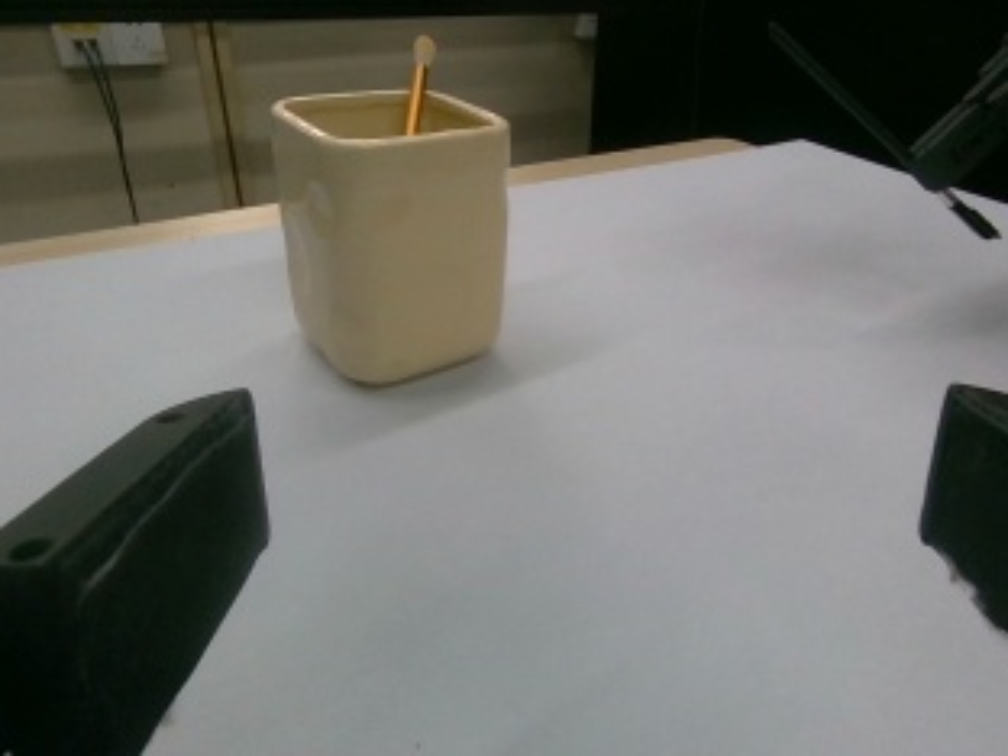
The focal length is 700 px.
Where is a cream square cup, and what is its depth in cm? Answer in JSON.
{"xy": [392, 198], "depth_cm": 26.4}
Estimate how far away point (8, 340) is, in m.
0.331
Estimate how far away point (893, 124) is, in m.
1.149
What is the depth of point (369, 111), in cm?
32.2
